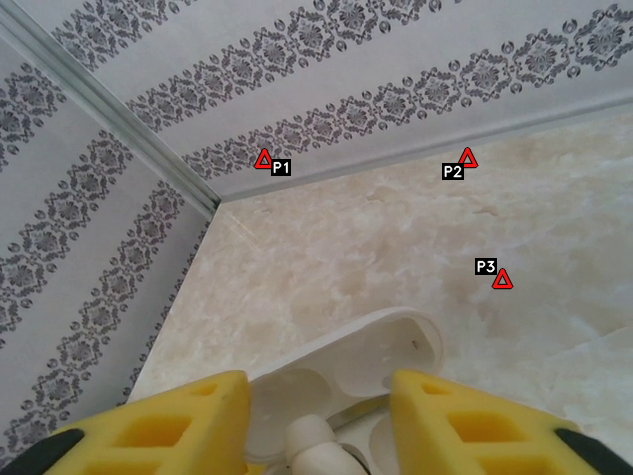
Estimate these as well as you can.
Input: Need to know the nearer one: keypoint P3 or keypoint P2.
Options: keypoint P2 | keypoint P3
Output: keypoint P3
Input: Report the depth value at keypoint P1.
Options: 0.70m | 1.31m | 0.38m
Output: 0.70m
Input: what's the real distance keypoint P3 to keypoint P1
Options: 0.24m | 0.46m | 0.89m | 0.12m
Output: 0.46m
